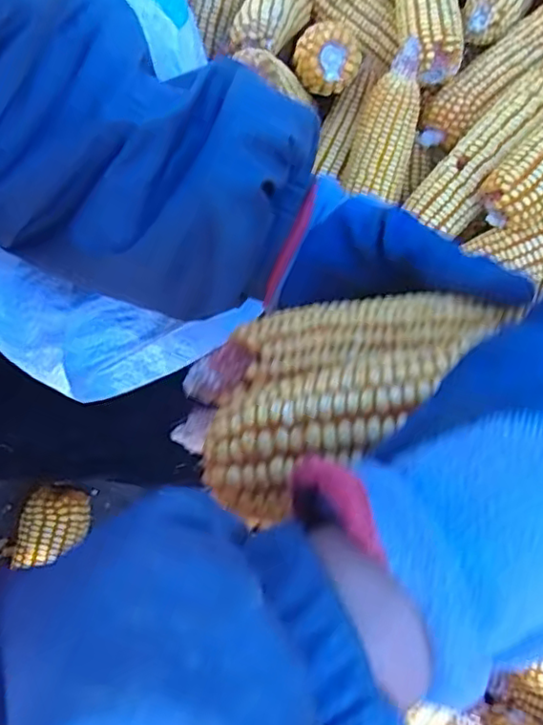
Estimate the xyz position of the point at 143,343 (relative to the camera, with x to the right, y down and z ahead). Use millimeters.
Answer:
(-83, -15, 409)

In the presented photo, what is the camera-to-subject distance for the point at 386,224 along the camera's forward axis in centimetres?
29.4

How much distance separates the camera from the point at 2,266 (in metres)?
0.376

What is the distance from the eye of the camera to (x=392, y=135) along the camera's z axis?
53.0 cm

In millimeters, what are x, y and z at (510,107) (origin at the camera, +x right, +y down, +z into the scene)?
(200, -216, 512)

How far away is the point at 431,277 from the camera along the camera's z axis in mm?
281

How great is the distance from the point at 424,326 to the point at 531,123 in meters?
0.323

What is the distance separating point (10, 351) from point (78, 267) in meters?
0.088

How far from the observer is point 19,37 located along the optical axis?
27.5 cm

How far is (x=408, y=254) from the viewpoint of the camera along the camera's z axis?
28.6cm

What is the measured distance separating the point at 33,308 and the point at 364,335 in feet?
0.723

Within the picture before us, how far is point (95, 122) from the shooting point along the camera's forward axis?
0.941ft

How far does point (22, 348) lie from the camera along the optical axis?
0.378 meters

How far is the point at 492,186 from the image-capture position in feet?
1.577

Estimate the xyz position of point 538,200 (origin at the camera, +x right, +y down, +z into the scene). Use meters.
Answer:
(0.201, -0.125, 0.462)

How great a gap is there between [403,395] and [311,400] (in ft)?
0.106
